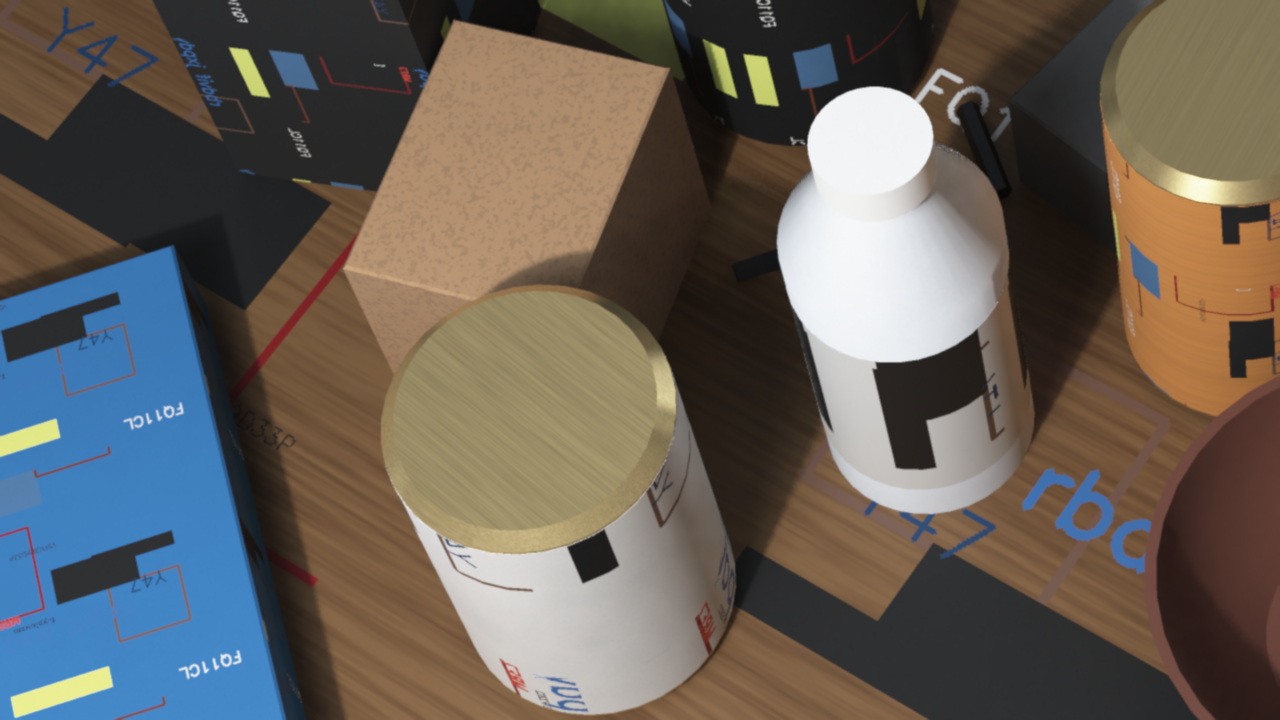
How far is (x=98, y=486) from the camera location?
1000 mm

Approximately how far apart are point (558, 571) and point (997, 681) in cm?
13.6

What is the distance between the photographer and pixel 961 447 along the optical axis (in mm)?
964

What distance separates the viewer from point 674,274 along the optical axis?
103.2cm

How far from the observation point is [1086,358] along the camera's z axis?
1.009m

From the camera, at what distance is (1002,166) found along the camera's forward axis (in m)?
1.038

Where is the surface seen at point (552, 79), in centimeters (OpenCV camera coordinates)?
(-2.3, -7.5, 98.9)

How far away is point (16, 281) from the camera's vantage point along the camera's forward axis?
3.540 feet

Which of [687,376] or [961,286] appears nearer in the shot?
[961,286]

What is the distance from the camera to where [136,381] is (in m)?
1.013

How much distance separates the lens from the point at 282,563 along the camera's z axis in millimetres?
1020

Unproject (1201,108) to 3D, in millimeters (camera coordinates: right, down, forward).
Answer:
(137, -61, 898)

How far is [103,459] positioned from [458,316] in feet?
0.447

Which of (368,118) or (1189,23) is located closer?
(1189,23)

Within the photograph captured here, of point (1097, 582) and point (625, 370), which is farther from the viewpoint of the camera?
point (1097, 582)

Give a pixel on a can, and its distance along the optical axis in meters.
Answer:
[561,497], 0.891 meters

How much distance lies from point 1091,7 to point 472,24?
0.608 ft
